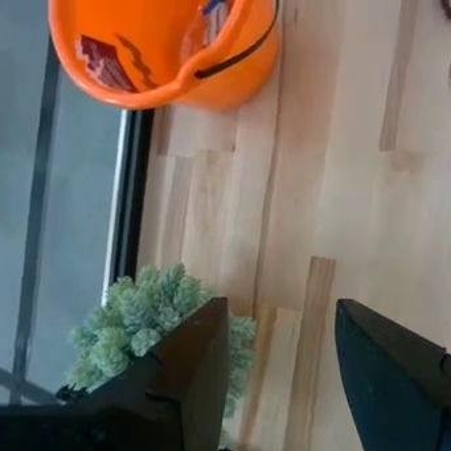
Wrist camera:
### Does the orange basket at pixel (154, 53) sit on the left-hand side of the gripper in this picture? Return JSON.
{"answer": true}

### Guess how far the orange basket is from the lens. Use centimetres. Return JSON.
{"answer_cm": 39.5}

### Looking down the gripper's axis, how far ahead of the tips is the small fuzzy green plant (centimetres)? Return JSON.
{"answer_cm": 19.4}

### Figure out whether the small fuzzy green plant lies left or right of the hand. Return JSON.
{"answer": "left"}

